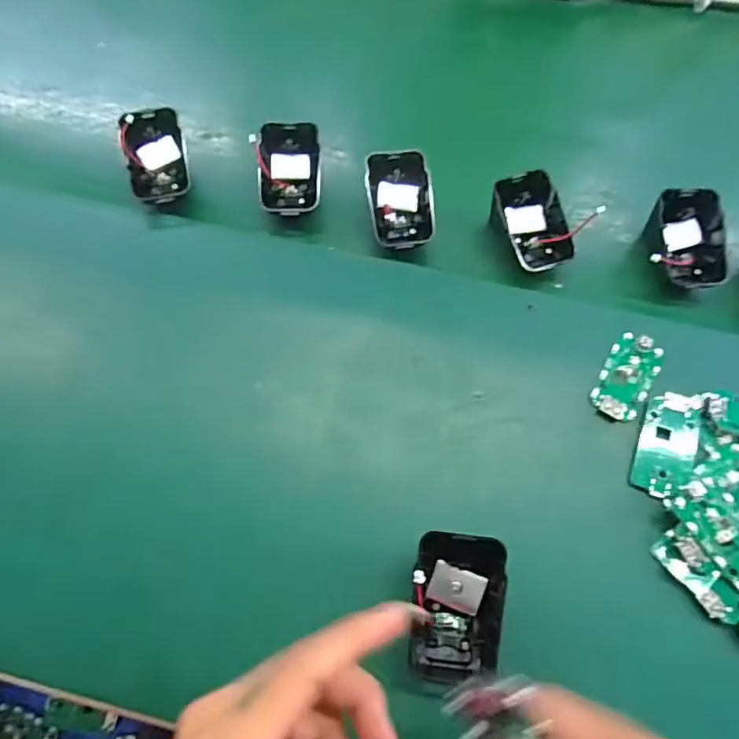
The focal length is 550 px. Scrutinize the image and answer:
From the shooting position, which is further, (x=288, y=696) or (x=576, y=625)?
(x=576, y=625)

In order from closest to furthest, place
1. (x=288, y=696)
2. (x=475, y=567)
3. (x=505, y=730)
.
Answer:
(x=288, y=696), (x=505, y=730), (x=475, y=567)

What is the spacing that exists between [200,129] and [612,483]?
40.9 cm

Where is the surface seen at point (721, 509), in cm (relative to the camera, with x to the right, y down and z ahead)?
(19.5, 7.8, 30.6)

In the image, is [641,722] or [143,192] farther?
[143,192]

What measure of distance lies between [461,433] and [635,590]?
12.7 cm

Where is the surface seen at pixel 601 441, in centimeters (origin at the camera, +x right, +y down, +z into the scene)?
(14.1, 4.4, 33.4)

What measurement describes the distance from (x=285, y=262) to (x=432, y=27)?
1.339ft

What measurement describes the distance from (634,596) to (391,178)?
12.12 inches

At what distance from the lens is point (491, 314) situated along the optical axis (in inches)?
14.68

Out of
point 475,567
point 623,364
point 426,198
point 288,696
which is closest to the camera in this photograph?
point 288,696

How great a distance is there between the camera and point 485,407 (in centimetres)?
34.1

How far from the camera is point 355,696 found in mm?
216

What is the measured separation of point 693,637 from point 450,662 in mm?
133

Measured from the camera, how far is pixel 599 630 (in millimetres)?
299

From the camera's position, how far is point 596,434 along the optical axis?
1.105 feet

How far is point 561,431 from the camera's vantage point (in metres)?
0.337

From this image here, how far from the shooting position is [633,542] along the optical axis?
31.3 centimetres

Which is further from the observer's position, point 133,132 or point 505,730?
point 133,132

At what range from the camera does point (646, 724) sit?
0.286 m

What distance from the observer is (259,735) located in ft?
0.594

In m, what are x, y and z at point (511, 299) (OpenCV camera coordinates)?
(0.097, -0.048, 0.377)

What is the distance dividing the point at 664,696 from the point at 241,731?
0.232m
